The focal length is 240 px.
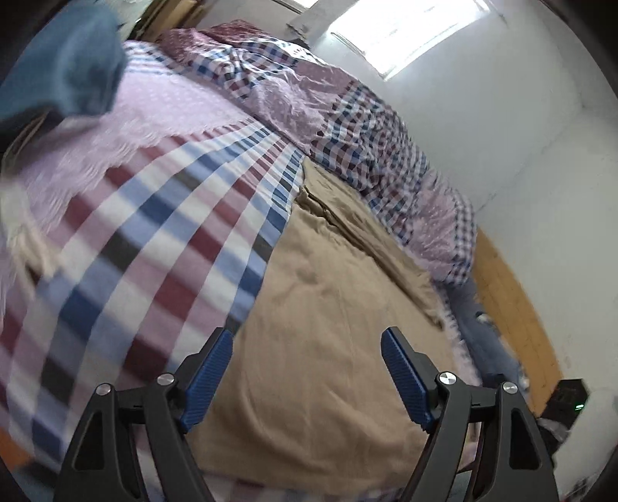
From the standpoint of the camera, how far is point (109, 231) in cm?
11.7

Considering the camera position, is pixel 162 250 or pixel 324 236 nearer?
pixel 162 250

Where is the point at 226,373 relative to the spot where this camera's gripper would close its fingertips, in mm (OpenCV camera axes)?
(-49, 32, 4)

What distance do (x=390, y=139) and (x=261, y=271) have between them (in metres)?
0.932

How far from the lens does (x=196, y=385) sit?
7.0cm

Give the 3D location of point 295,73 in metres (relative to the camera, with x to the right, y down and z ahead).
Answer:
(-0.031, -0.700, 0.645)

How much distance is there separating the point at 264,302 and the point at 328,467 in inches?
5.96

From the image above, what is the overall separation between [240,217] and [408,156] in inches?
40.79

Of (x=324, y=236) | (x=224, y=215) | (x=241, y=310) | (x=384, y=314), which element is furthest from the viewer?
(x=324, y=236)

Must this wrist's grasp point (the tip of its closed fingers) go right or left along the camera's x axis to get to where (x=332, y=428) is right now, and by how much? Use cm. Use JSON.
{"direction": "right", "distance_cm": 2.3}

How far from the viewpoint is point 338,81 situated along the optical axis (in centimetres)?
71.0

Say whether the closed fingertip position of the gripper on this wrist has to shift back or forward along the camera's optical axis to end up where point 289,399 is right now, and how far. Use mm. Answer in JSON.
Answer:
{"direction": "forward", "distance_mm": 23}

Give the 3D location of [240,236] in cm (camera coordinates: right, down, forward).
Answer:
(-5.6, -2.8, 20.2)

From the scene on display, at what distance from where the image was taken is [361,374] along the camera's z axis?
0.701 ft

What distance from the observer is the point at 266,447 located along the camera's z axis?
0.422 feet

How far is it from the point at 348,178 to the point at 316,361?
24.71 inches

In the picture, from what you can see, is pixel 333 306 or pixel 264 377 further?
pixel 333 306

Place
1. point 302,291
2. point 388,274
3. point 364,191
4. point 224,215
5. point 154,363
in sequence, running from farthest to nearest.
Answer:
point 364,191 → point 388,274 → point 302,291 → point 224,215 → point 154,363

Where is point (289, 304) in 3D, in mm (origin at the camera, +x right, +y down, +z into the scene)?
(-13, 31, 201)

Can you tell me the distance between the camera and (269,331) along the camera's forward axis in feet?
0.564

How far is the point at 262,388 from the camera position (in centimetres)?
14.6

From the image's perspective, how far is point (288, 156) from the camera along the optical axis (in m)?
0.482

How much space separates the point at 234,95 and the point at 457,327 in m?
1.148

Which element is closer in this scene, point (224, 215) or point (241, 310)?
point (241, 310)

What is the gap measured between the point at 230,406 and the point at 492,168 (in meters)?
1.944

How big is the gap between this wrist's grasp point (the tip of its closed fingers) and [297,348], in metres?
0.057

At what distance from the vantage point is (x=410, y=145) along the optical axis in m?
0.984
